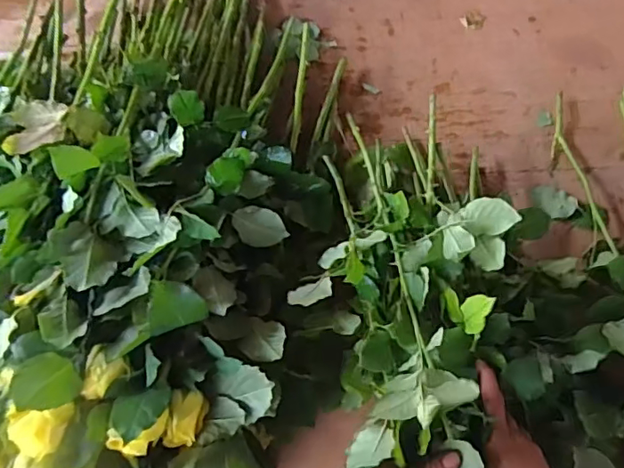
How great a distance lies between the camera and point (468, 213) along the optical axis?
1.691 feet

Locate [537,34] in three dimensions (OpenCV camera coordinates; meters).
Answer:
(0.317, -0.278, 0.759)

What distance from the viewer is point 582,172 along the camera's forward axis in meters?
0.65

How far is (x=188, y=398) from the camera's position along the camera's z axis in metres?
0.47

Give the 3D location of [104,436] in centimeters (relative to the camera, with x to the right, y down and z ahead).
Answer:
(-16.3, 16.1, 43.0)

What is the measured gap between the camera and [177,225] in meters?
0.51

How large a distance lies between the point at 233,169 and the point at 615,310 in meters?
0.42

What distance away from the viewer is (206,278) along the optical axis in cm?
51.7

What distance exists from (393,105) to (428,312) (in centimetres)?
33.4

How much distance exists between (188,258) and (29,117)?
9.05 inches

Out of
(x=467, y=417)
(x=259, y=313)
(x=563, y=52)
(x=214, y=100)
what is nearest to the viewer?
(x=467, y=417)

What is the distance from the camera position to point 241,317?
1.687ft

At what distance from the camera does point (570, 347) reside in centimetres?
50.4

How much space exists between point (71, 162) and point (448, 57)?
503mm

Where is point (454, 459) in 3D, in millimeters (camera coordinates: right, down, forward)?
(118, 186, 424)

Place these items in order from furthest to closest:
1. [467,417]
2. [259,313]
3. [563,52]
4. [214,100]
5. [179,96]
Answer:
[563,52] → [214,100] → [179,96] → [259,313] → [467,417]

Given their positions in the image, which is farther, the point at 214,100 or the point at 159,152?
the point at 214,100

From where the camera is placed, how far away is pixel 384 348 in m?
0.49

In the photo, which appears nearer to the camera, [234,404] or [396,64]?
[234,404]

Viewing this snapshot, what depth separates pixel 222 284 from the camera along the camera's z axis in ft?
1.70

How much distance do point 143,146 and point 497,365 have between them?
1.386ft

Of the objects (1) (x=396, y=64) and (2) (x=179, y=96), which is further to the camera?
(1) (x=396, y=64)

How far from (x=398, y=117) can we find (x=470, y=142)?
0.331 ft
